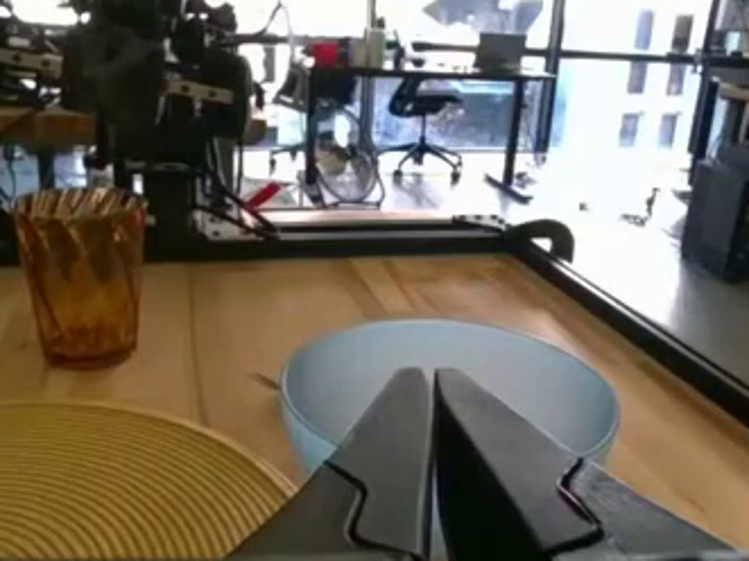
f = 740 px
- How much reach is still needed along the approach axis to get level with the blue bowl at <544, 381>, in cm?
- 28.2 centimetres
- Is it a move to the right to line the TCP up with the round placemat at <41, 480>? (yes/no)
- No
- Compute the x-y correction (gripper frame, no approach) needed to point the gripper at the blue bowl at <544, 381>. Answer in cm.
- Right 8.6 centimetres, then down 14.6 centimetres
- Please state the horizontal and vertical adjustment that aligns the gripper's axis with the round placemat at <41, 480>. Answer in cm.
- Left 18.5 centimetres, then down 17.8 centimetres
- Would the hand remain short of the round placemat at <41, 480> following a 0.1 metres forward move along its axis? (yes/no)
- Yes
